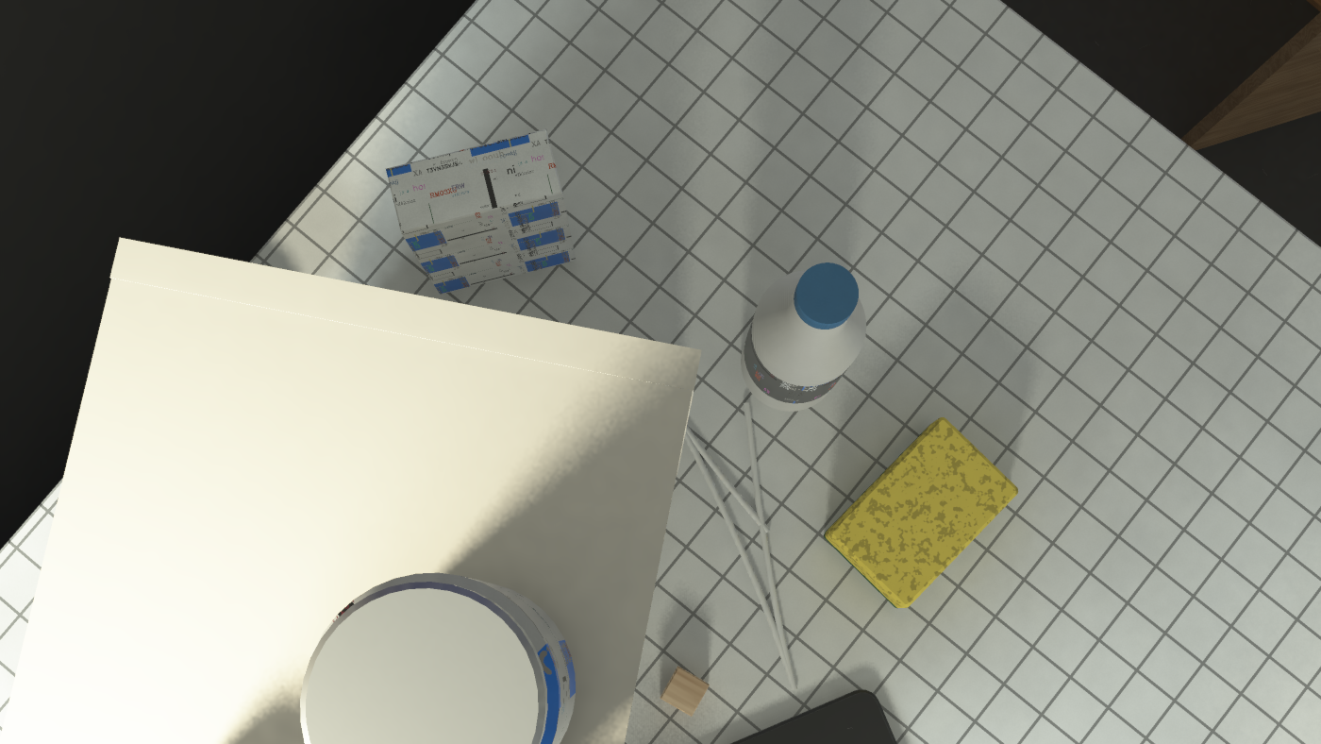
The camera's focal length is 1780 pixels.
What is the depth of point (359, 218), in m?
1.10
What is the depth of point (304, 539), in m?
0.68
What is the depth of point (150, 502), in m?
0.68
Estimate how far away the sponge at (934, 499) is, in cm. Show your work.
Actual size: about 10.0 cm
Endpoints: (861, 574), (980, 452)
Apparent size = sqrt((980 - 861)^2 + (574 - 452)^2) = 170 px
Depth = focal length * actual size / apparent size = 1780 * 10.0 / 170 = 104.7 cm
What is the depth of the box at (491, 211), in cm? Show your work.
Actual size: about 8.5 cm
Endpoints: (402, 234), (562, 194)
Apparent size = sqrt((562 - 402)^2 + (234 - 194)^2) = 165 px
Depth = focal length * actual size / apparent size = 1780 * 8.5 / 165 = 91.7 cm
